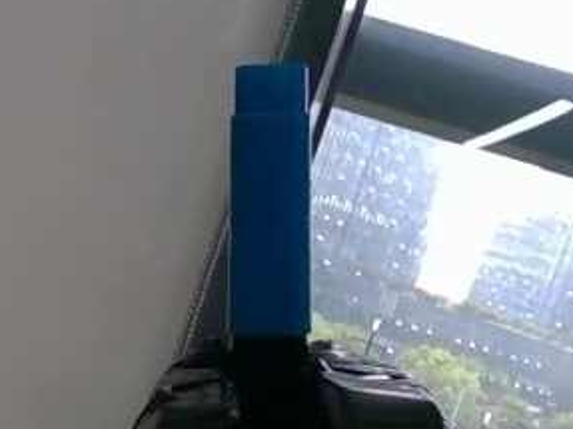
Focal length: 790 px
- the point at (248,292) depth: 0.09 meters
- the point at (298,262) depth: 0.09 meters
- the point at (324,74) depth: 0.72 meters
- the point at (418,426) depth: 0.07 meters
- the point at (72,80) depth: 0.69 meters
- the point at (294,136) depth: 0.09 meters
